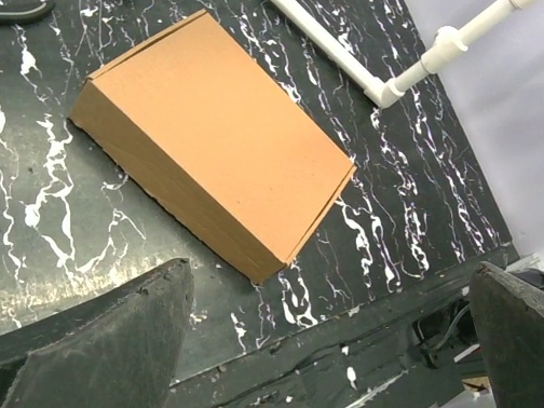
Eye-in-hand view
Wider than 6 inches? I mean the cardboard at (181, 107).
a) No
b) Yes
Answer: b
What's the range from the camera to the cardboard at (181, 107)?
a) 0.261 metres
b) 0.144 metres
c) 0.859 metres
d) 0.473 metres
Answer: d
